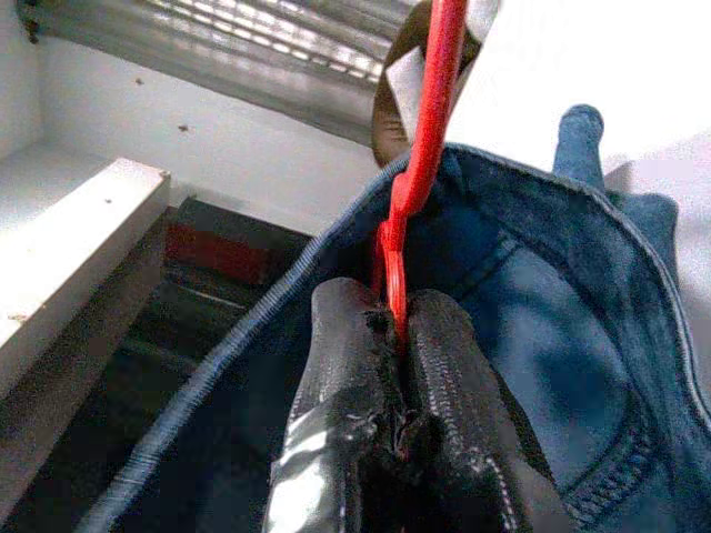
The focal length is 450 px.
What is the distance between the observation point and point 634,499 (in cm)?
14.2

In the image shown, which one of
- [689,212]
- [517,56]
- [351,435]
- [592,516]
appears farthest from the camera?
[517,56]

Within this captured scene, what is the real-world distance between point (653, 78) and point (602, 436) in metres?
0.201

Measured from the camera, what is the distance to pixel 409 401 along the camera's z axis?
67 millimetres

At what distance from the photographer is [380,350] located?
67 millimetres

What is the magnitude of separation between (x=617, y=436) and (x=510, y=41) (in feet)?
1.575

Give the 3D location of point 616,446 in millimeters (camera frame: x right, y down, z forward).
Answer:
(85, 61, 148)

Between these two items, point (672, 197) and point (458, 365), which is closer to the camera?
point (458, 365)

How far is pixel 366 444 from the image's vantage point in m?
0.055

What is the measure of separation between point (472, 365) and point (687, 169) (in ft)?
0.653

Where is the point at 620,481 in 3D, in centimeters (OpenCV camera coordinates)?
(8.5, 7.1, 14.5)

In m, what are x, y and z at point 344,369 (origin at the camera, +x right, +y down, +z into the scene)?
(-0.002, 0.015, 0.064)

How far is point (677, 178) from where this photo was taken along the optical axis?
0.682ft

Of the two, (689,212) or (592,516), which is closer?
(592,516)

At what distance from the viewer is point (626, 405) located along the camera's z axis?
14.8 centimetres

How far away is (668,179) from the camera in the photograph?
213mm

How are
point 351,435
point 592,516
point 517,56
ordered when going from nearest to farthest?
1. point 351,435
2. point 592,516
3. point 517,56

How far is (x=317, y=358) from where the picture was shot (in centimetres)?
6.6

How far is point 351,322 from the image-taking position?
0.072 meters

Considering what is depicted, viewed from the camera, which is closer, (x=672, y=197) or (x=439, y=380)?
(x=439, y=380)

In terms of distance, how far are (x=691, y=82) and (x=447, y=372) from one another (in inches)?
9.32

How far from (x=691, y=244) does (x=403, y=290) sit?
0.165 m
